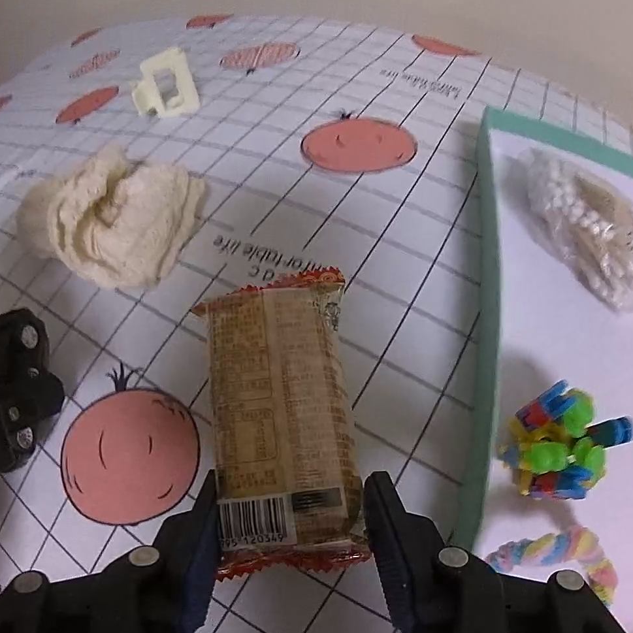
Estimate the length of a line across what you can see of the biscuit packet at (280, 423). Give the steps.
True span: about 3.8 cm
Opposite edges: (214, 429), (350, 417)
Span in the image = sqrt((350 - 214)^2 + (429 - 417)^2) = 137 px
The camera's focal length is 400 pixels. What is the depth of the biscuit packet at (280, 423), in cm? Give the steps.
Distance = focal length * true span / span in the image = 400 * 3.8 / 137 = 11.1 cm
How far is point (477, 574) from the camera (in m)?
0.07
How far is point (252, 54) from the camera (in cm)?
28.0
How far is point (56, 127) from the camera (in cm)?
28.2
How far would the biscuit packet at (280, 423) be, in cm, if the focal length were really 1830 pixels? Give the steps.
Distance = focal length * true span / span in the image = 1830 * 3.8 / 137 = 50.8 cm
